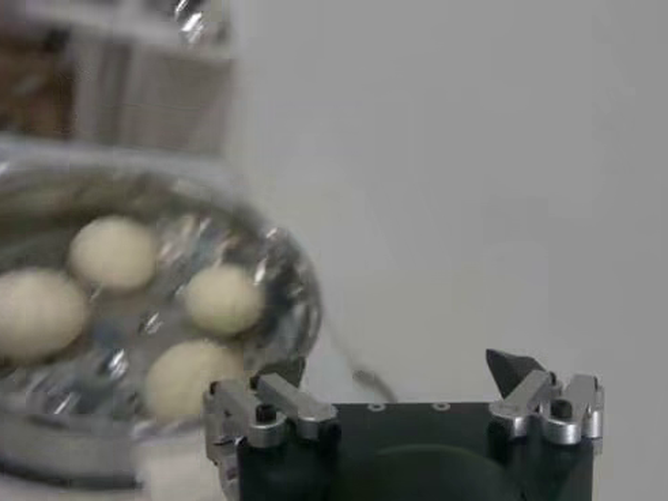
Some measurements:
1. distance camera point (456,296)
Measure in mm.
511 mm
2. does point (357,232) exceed 1000 mm in distance from the camera
no
3. What's the distance to point (234,328) from the camera position, in mm?
443 mm
4. In this image, which is closer: point (76,421) or point (539,29)?
point (76,421)
5. what is distance of point (215,144) to the camera
Measure in mm.
1042 mm
